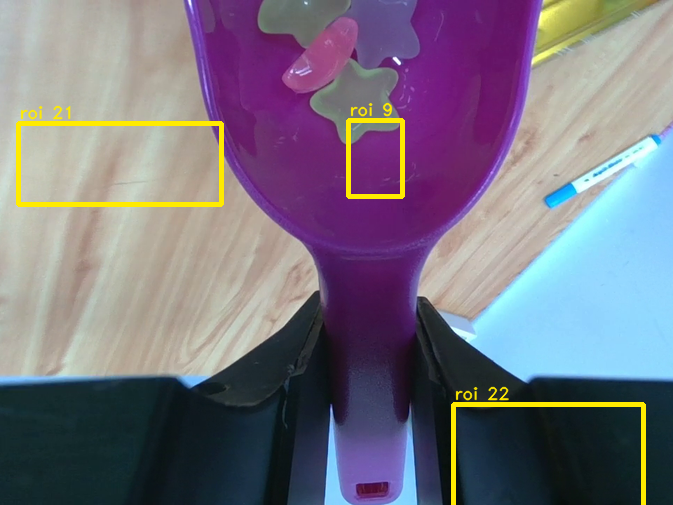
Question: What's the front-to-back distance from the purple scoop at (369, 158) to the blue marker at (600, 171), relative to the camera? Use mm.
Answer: 337

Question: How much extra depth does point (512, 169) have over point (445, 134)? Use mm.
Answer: 312

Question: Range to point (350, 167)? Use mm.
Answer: 91

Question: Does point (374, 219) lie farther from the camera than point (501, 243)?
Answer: No.

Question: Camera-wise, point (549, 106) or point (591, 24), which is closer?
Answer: point (591, 24)

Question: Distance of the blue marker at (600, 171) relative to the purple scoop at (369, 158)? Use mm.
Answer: 428

